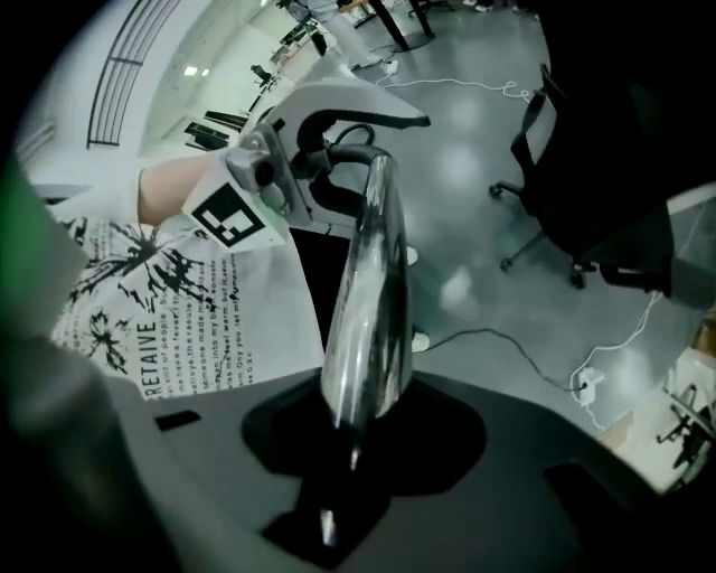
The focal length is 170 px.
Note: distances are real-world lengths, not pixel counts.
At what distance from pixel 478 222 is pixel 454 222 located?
0.432 feet

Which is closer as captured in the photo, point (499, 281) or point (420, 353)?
point (499, 281)

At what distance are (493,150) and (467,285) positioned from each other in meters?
0.83

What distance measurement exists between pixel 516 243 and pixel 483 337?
52.4cm

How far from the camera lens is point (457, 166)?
826 millimetres

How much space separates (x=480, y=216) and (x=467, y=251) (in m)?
0.21

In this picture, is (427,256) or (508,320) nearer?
(508,320)

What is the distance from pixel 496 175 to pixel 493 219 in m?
0.27

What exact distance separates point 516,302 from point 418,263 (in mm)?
584

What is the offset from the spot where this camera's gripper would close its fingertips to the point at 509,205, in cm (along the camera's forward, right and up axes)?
(57.8, 77.5, 46.8)

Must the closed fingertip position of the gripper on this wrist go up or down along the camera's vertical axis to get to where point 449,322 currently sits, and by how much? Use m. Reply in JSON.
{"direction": "down", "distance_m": 0.172}

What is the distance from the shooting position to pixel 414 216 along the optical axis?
1009 millimetres

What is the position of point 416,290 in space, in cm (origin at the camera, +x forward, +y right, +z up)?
(101.7, 32.0, -4.3)

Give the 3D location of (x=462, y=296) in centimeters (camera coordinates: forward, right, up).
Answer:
(85.4, 53.8, -6.9)

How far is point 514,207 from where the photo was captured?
0.67m

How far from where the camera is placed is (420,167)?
37.67 inches

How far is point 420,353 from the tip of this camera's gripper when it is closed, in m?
1.04

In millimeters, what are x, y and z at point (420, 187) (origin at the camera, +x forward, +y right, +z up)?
(972, 354, 618)

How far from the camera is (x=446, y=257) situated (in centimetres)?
91.0

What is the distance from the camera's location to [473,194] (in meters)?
0.79

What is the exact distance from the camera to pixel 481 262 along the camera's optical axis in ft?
2.61

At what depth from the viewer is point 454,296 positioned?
87.7cm

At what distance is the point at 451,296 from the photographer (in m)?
0.89
